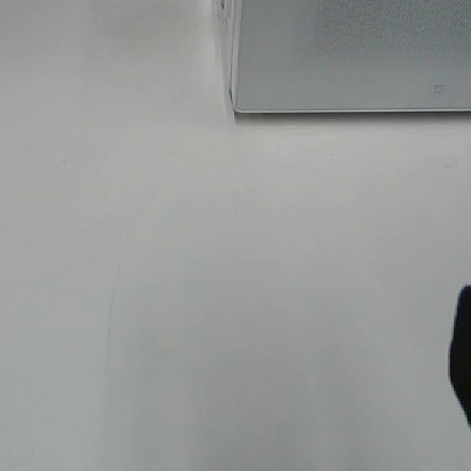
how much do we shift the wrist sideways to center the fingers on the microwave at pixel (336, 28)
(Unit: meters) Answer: Best guess: 0.096 m to the right.
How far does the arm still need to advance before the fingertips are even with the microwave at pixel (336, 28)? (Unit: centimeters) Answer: 37.6 cm.
